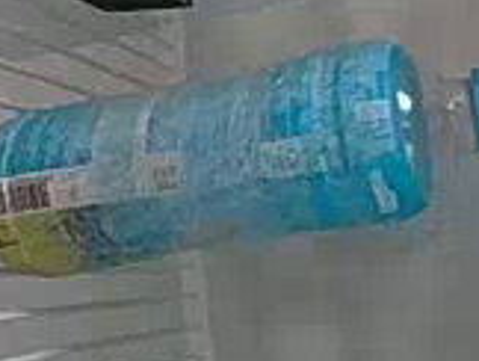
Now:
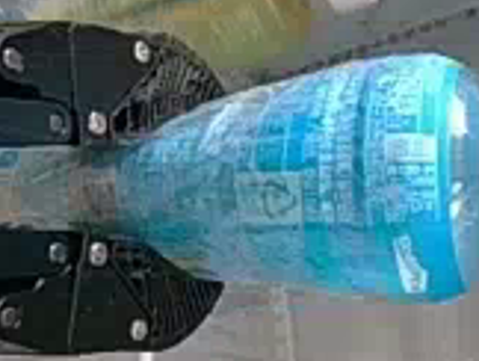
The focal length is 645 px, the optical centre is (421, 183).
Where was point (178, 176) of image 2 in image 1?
moved
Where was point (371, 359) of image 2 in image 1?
hidden
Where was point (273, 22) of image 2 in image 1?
out of view
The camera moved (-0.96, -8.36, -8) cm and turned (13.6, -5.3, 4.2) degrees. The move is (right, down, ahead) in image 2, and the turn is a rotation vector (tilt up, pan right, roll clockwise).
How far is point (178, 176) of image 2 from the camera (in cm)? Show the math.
Same point in image 1: it moved, so can't triangulate
Depth ≈ 13.8 cm
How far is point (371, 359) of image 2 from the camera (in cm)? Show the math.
Same point in image 1: hidden, so can't triangulate
Depth ≈ 48.0 cm
